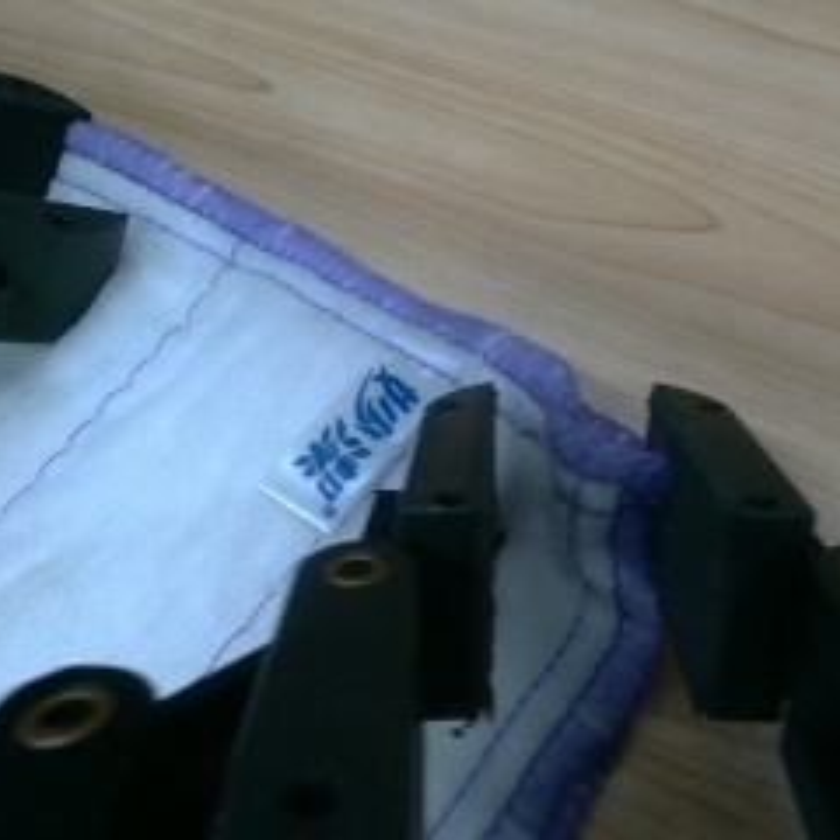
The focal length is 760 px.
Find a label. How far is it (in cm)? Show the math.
Position in the image: (330, 470)
Endpoints: (295, 511), (418, 367)
Size in the image = sqrt((418 - 295)**2 + (511 - 367)**2) = 189 px
Real size ~ 2.5 cm
Depth = focal length * real size / size in the image = 760 * 2.5 / 189 = 10.1 cm
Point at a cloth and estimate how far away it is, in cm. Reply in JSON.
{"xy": [19, 519], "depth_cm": 10.2}
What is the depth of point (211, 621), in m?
0.092
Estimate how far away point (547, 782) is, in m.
0.090
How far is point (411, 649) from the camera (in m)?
0.060
